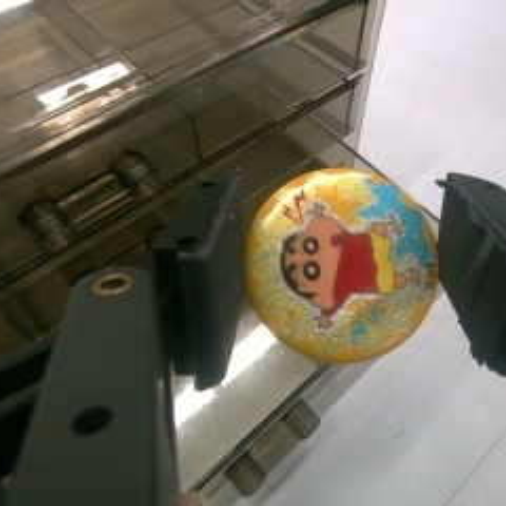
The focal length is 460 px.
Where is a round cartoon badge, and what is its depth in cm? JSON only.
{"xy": [340, 243], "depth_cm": 10.3}
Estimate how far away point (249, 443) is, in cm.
14.0
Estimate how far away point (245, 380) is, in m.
0.18
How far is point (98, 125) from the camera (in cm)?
10.9
